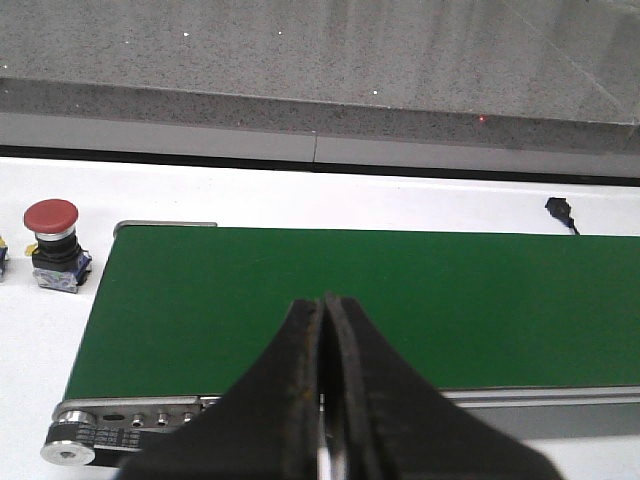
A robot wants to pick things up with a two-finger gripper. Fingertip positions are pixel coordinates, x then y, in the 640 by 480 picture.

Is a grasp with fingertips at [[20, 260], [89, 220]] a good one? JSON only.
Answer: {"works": true}

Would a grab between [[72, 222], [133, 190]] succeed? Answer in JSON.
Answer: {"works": false, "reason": "finger_hits_object"}

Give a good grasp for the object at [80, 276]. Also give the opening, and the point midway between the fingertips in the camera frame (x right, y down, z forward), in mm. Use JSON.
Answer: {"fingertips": [[17, 250], [97, 228]], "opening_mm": 60, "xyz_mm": [-217, 18, 409]}

